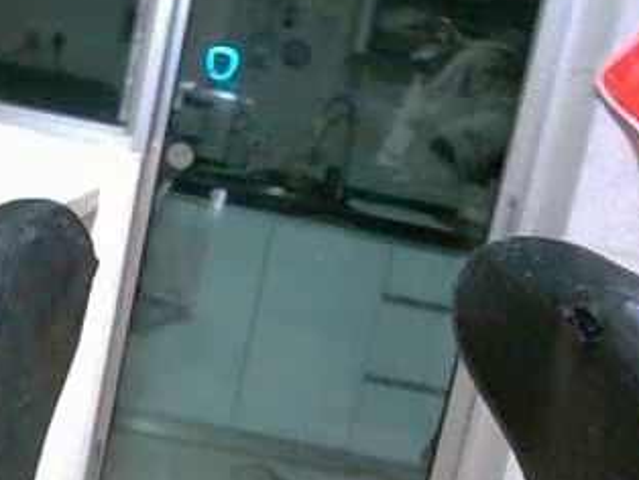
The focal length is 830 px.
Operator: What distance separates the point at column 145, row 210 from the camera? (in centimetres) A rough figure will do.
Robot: 119 centimetres
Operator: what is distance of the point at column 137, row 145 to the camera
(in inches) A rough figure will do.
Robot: 45 inches
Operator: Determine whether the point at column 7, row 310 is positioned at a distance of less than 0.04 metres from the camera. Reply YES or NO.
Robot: NO
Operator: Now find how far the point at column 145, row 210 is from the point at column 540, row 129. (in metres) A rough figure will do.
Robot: 0.58 metres
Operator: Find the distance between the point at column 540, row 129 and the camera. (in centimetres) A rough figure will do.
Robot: 122 centimetres
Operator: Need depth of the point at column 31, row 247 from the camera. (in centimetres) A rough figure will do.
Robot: 8 centimetres
